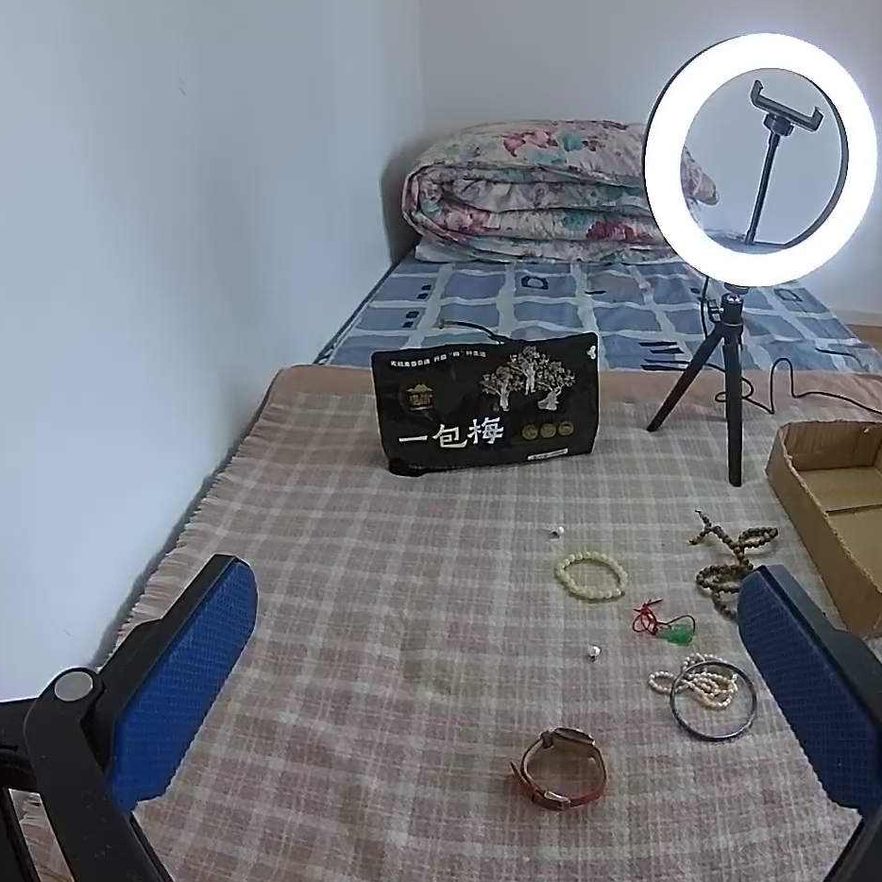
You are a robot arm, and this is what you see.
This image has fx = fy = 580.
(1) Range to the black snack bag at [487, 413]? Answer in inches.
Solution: 24.2 inches or so.
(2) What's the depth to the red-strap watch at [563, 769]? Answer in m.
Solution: About 0.336 meters.
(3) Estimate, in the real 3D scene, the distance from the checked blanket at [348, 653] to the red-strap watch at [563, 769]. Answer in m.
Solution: ~0.190 meters
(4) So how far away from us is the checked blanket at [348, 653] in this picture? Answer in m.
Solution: 0.423 meters.
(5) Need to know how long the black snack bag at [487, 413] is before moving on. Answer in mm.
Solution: I make the black snack bag at [487, 413] about 236 millimeters.
